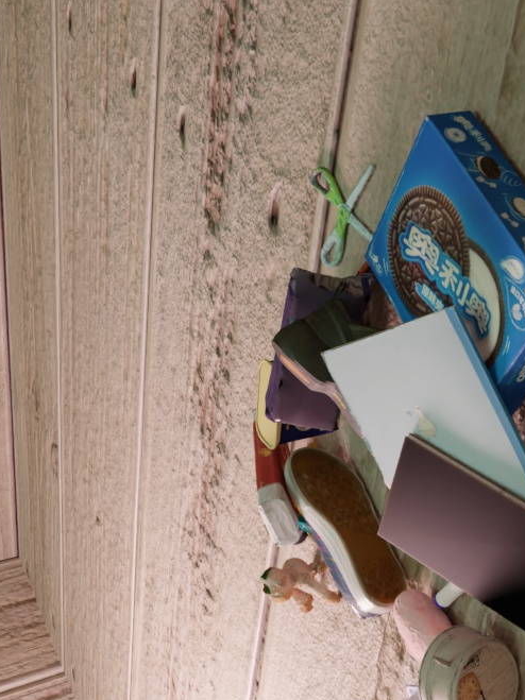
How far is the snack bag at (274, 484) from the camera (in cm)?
129.2
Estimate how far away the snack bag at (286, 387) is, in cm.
112.9
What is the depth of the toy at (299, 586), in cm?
134.5
